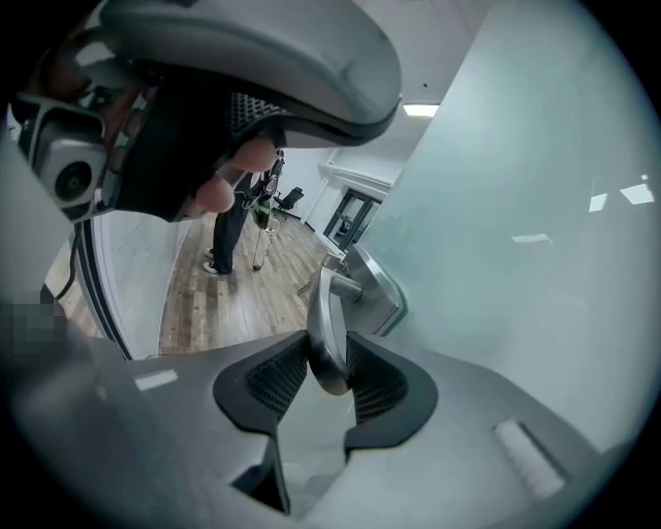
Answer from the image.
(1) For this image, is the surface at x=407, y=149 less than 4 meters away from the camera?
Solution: yep
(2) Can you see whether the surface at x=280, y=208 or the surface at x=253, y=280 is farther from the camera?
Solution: the surface at x=280, y=208
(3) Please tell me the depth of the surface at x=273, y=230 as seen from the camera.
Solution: about 2.48 meters
